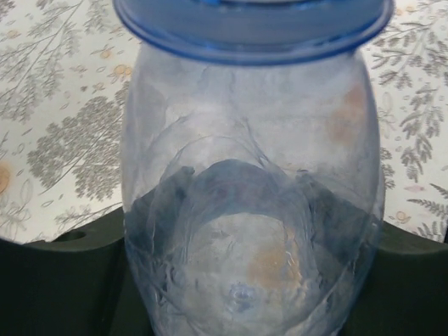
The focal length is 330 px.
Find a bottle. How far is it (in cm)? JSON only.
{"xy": [248, 142], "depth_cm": 28.0}
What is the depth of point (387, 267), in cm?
5.0
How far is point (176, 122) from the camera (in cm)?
29.0
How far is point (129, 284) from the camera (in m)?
0.070
